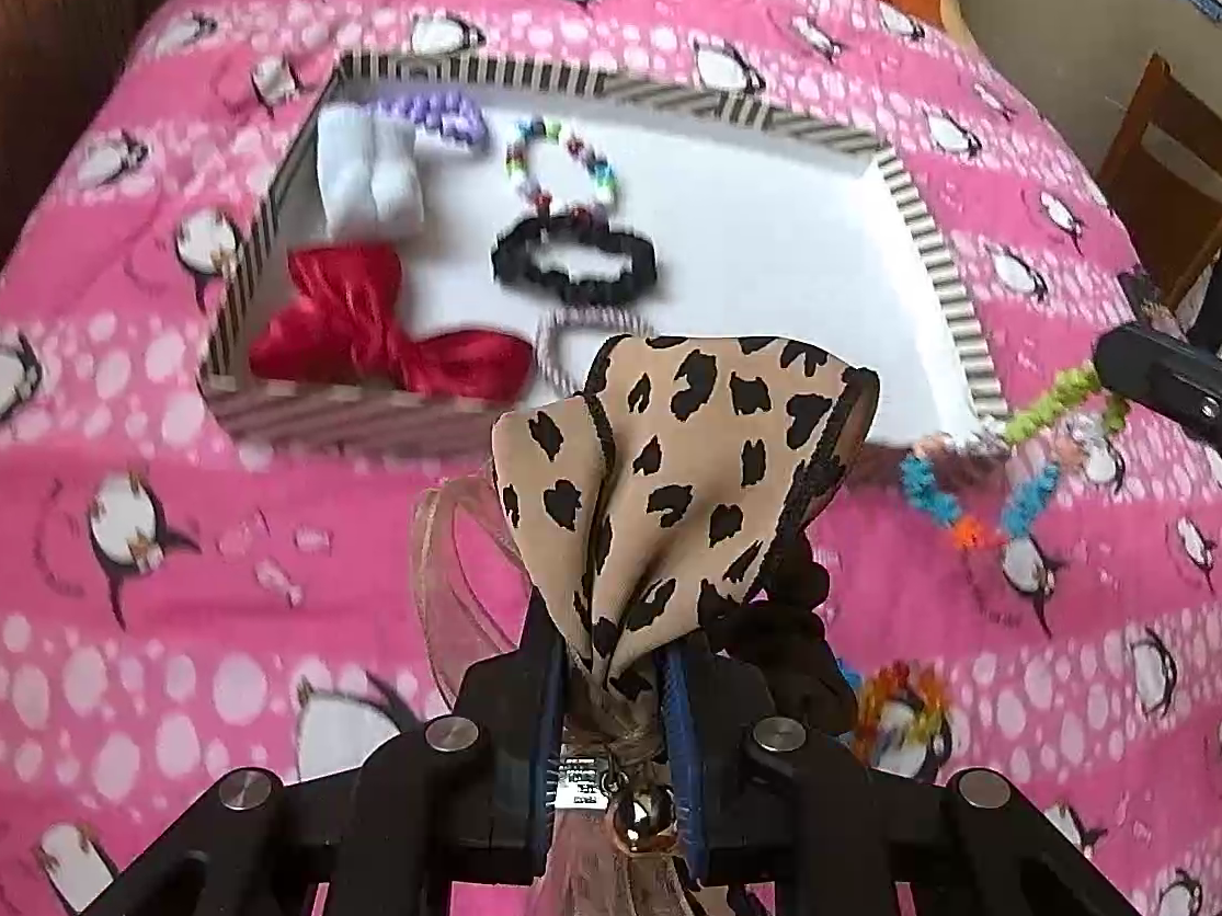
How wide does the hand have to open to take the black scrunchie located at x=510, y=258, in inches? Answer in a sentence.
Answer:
The physical width of the black scrunchie located at x=510, y=258 comes out to 2.8 inches.
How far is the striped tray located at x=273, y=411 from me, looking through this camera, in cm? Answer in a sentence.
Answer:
Seen from the camera, the striped tray located at x=273, y=411 lies at a depth of 21.4 centimetres.
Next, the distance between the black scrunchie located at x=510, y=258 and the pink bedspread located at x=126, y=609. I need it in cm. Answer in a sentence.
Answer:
Between the black scrunchie located at x=510, y=258 and the pink bedspread located at x=126, y=609, the distance is 20.9 centimetres.
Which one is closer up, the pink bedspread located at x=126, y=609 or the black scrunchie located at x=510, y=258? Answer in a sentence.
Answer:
Depth-wise, of the pink bedspread located at x=126, y=609 and the black scrunchie located at x=510, y=258, the nearer is the pink bedspread.
